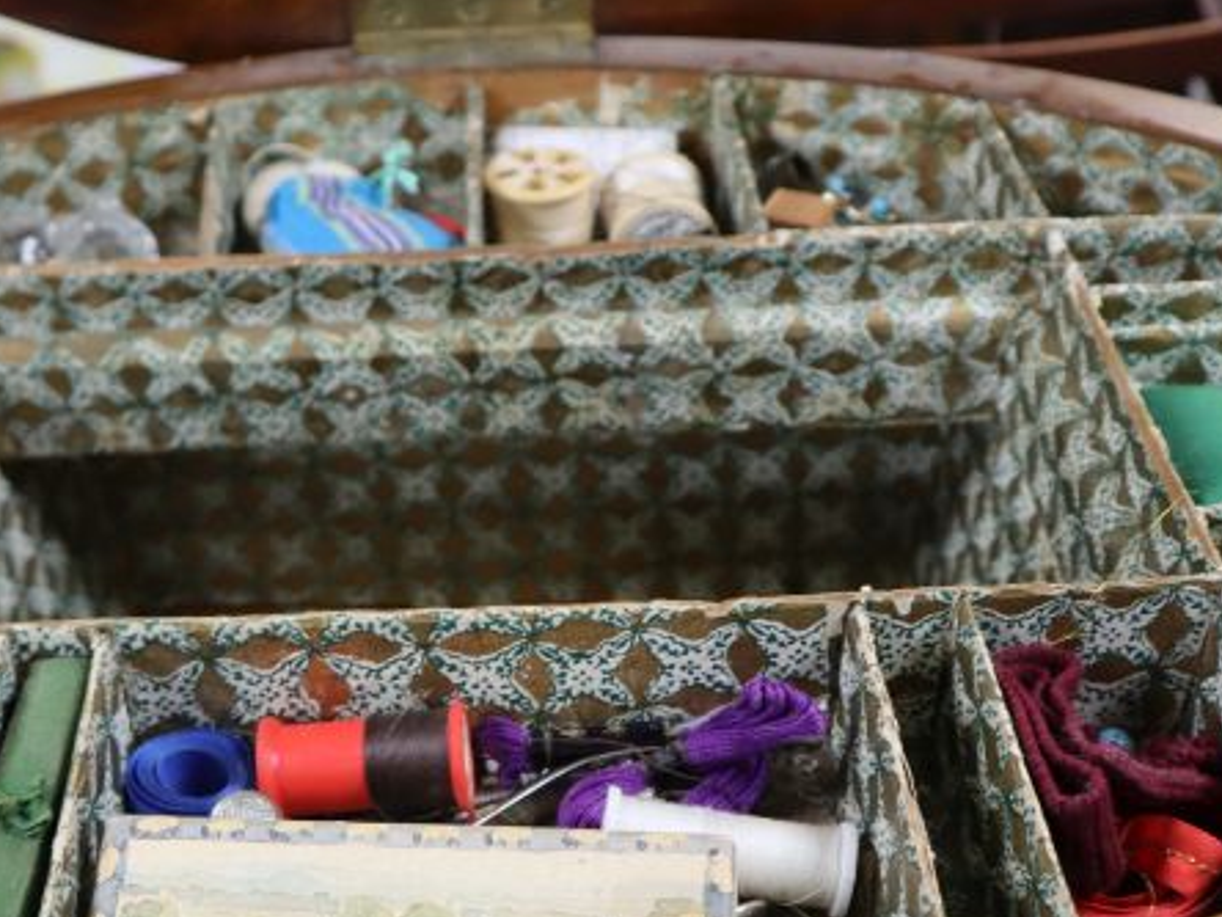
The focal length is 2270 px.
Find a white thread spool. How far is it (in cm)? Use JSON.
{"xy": [758, 849], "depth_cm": 46.9}
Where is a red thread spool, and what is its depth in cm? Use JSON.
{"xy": [372, 764], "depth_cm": 47.6}
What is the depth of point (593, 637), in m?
0.48
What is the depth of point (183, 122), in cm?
65.8
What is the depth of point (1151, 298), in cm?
55.8
